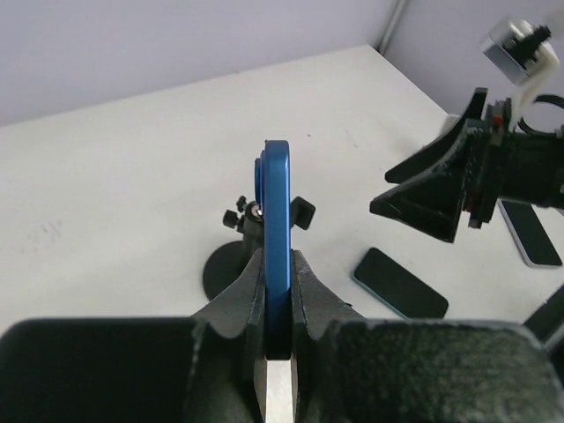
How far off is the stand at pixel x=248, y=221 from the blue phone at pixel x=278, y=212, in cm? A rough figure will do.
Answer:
I get 24cm.
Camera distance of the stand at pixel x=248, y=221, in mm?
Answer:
The camera is 345mm from the stand at pixel x=248, y=221.
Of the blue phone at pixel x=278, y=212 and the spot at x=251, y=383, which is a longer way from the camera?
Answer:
I think the blue phone at pixel x=278, y=212.
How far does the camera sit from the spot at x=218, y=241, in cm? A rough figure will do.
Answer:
Roughly 51cm from the viewpoint.
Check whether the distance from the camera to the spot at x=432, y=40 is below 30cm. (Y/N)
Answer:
N
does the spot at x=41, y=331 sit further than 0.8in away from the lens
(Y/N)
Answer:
Y
